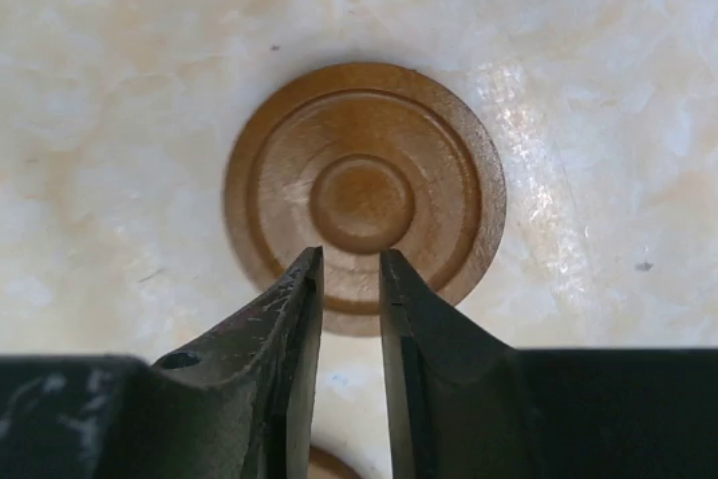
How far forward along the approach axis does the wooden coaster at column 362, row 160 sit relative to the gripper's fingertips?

55 mm.

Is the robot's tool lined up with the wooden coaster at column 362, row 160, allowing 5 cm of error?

Yes.

